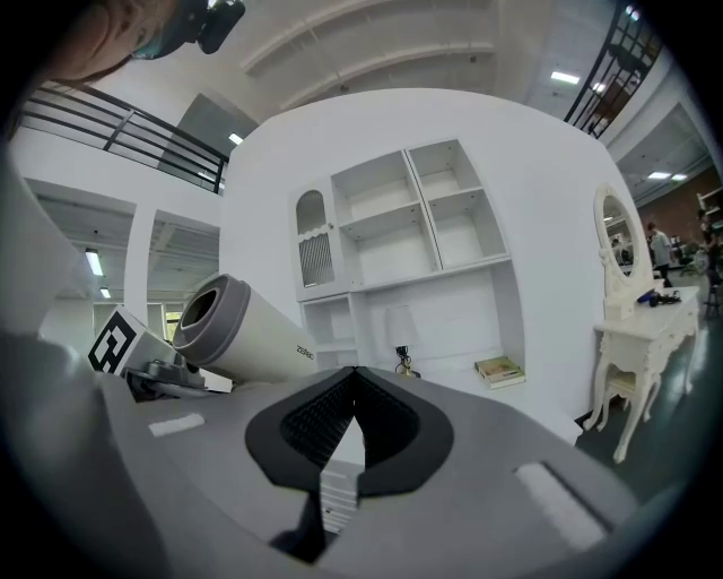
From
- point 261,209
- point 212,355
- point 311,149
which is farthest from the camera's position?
point 261,209

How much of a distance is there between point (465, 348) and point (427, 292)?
36.8cm

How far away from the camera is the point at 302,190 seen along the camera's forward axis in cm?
86.3

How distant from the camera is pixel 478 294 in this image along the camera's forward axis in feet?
2.57

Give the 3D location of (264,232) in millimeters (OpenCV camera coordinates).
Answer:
(-797, -457, 1285)

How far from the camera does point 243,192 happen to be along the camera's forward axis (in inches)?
58.37

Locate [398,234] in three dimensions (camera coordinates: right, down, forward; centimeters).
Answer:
(21.3, -29.5, 92.7)

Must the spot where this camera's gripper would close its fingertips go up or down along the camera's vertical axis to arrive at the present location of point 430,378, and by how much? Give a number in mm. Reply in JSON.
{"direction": "down", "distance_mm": 397}

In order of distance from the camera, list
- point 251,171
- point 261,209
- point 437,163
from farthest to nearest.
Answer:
point 251,171 → point 261,209 → point 437,163

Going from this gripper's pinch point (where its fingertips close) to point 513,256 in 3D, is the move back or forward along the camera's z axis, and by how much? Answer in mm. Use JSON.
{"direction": "forward", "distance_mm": 425}

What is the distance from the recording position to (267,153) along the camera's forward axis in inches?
54.98

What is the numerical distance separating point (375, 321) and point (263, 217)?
4.164 feet

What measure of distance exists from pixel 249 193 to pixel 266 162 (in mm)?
370

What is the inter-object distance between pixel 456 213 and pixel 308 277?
83.7 cm

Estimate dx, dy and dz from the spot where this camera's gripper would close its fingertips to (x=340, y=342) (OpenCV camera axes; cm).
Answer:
(-10.2, 25.1, 80.7)

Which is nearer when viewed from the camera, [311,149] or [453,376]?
[453,376]

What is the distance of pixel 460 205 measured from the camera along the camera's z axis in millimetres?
707

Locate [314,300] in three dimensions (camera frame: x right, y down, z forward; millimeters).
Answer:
(-221, 64, 808)

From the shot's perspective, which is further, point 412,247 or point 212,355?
point 412,247

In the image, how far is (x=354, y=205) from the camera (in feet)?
3.35

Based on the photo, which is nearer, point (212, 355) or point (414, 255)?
point (212, 355)

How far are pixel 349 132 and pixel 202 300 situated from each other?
1.52m

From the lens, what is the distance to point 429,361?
2.739 feet

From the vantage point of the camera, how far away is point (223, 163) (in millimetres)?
1793

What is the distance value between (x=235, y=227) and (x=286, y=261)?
0.92 metres

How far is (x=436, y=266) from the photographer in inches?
26.05

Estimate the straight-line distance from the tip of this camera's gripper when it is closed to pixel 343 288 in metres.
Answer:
0.65
